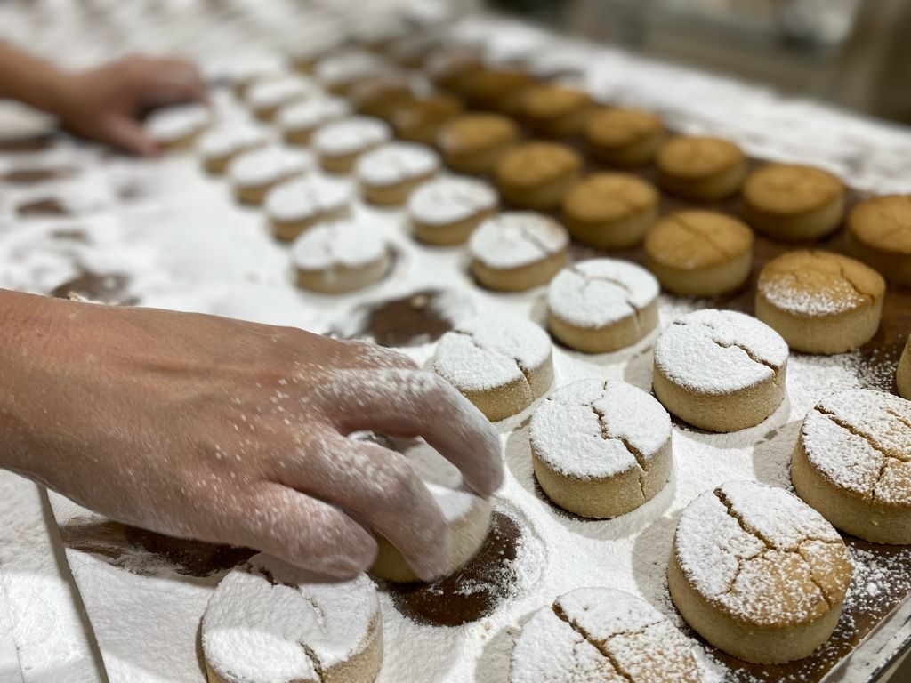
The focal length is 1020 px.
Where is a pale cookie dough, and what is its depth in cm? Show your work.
Position in the image: (759, 572)
Endpoints: (688, 506), (826, 638)
Size in the image = √((826 − 688)² + (638 − 506)²) = 191 px
True size ≈ 5.3 cm
Distance from the camera = focal length × true size / size in the image = 1020 × 5.3 / 191 = 28.3 cm
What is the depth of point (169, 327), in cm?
30.1
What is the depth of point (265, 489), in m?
0.27
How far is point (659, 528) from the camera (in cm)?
31.6
